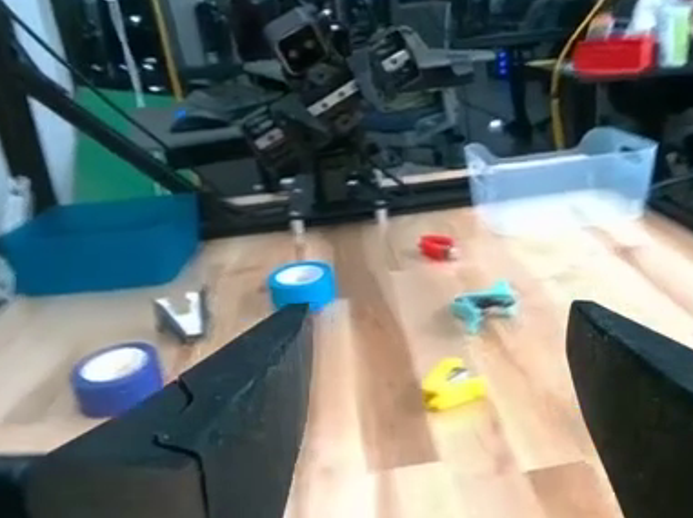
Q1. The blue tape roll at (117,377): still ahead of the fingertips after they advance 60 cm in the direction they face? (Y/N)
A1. N

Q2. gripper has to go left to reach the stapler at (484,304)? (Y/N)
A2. N

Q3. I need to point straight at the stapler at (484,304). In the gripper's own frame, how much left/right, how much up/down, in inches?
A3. right: 2.6 in; down: 7.1 in

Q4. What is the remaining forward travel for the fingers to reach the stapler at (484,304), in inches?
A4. 13.6 in

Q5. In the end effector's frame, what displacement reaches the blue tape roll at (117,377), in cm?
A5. left: 20.9 cm; down: 19.4 cm; forward: 25.8 cm

